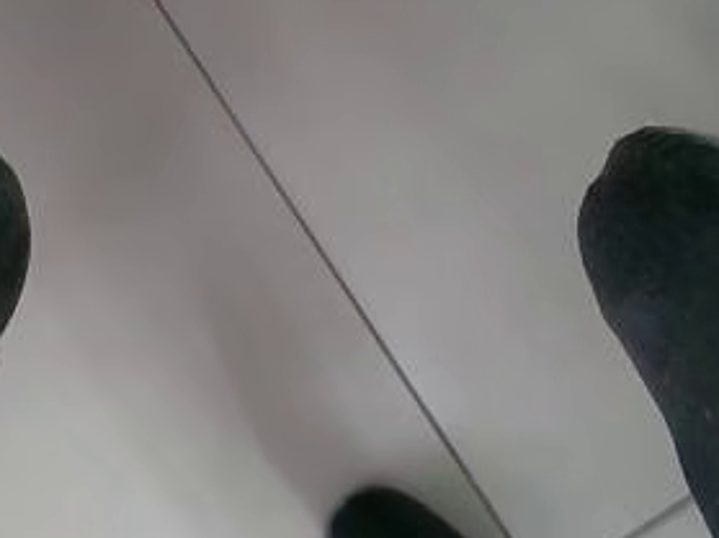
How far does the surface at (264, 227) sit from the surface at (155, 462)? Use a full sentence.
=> Measured point to point, the surface at (155, 462) and the surface at (264, 227) are 16.0 cm apart.
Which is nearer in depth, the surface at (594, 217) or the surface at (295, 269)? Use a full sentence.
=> In the comparison between the surface at (594, 217) and the surface at (295, 269), the closer to the camera is the surface at (594, 217).
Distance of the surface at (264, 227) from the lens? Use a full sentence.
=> The range from the camera to the surface at (264, 227) is 68.0 cm.
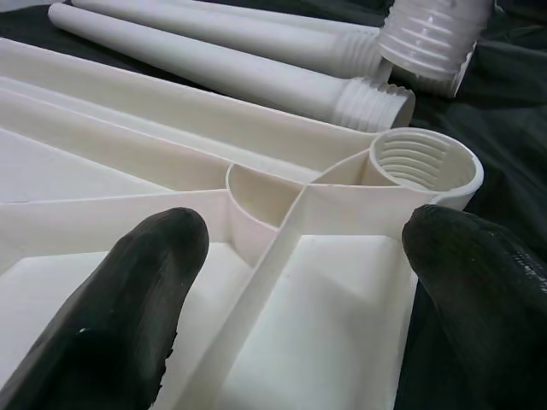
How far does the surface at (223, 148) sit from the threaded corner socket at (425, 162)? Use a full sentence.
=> Measured point to point, the threaded corner socket at (425, 162) and the surface at (223, 148) are 10.9 cm apart.
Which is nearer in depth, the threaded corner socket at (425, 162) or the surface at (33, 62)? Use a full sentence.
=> In the comparison between the threaded corner socket at (425, 162) and the surface at (33, 62), the closer to the camera is the threaded corner socket at (425, 162).
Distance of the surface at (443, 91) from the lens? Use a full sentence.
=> The range from the camera to the surface at (443, 91) is 26.9 cm.
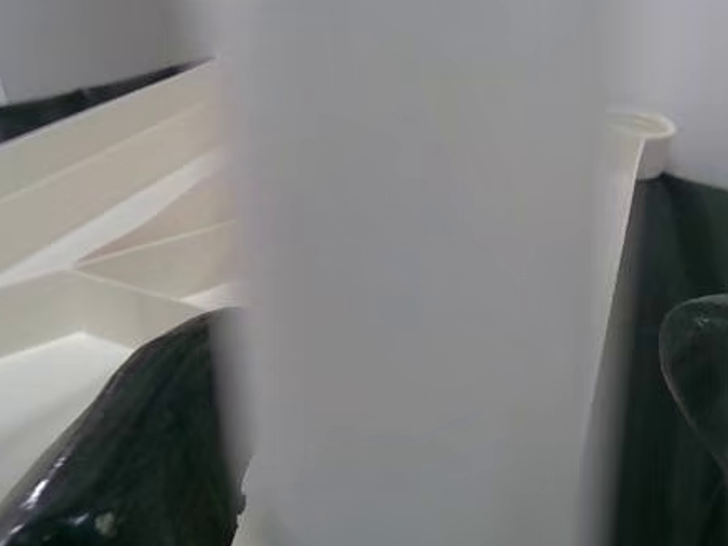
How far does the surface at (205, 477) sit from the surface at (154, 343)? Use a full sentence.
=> Measured point to point, the surface at (154, 343) and the surface at (205, 477) are 1.7 cm apart.
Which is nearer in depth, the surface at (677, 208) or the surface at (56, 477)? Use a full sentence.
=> In the comparison between the surface at (677, 208) and the surface at (56, 477), the closer to the camera is the surface at (56, 477).
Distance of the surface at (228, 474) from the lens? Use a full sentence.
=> The range from the camera to the surface at (228, 474) is 8.0 cm.
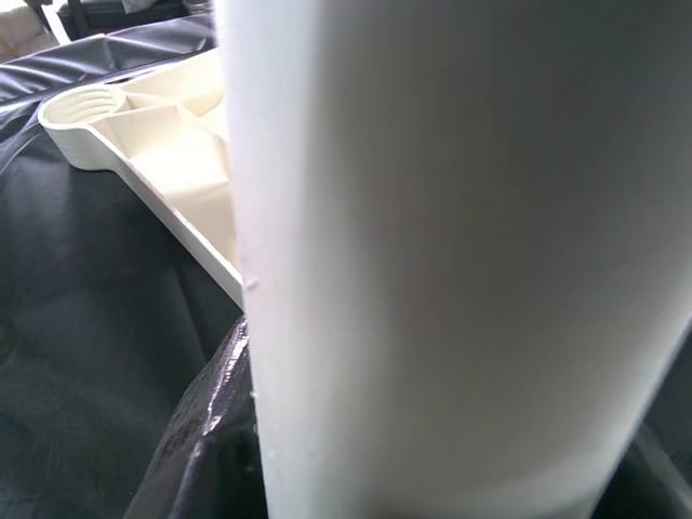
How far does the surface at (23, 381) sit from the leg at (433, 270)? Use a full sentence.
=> Measured point to point, the leg at (433, 270) and the surface at (23, 381) are 24.5 cm apart.
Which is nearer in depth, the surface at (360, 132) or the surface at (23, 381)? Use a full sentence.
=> In the comparison between the surface at (360, 132) and the surface at (23, 381), the closer to the camera is the surface at (360, 132).
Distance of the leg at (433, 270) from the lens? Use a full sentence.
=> The range from the camera to the leg at (433, 270) is 4.9 cm.
